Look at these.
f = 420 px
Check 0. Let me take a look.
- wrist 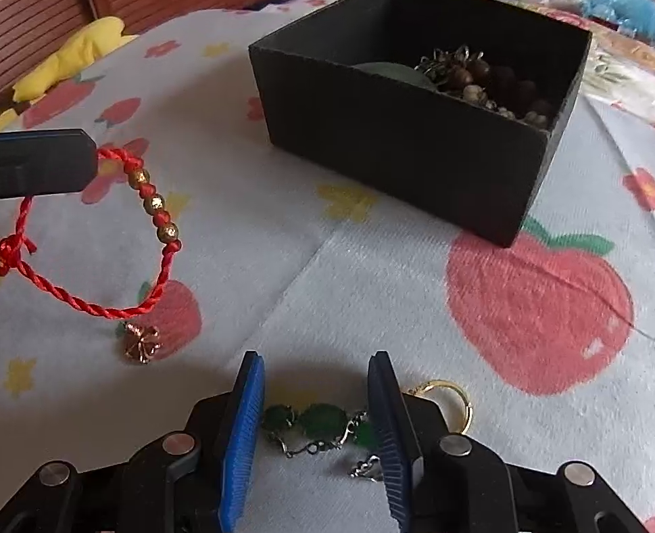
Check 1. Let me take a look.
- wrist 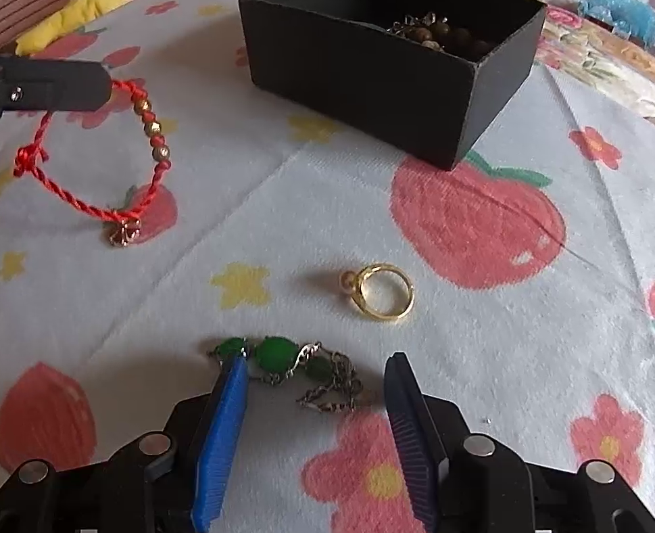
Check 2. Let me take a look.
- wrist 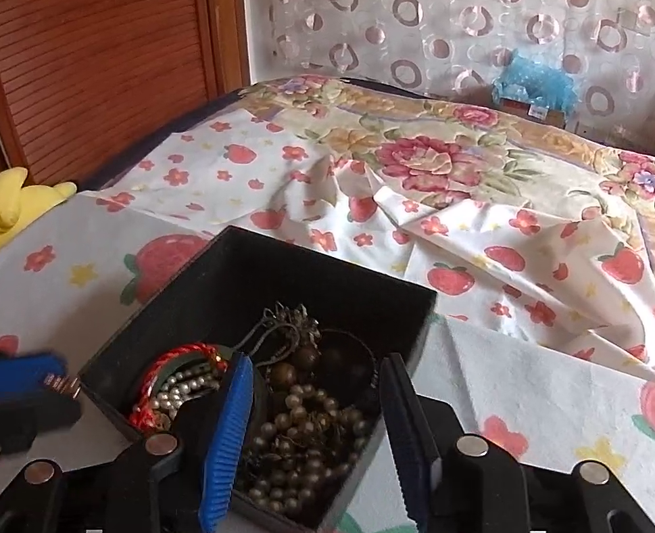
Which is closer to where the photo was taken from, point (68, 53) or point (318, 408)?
point (318, 408)
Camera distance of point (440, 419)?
8.8 cm
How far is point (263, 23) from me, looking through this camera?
192.6 cm
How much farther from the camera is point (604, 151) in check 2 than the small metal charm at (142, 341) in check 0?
85.1 cm
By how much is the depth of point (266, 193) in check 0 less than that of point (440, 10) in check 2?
137.8 cm
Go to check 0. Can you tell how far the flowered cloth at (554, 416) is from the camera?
11.3 cm
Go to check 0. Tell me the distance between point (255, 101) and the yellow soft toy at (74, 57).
45.4 cm
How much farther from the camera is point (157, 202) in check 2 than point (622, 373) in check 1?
58.3 cm
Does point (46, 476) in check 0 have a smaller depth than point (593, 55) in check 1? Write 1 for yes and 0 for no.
1
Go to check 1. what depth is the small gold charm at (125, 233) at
15.7 cm
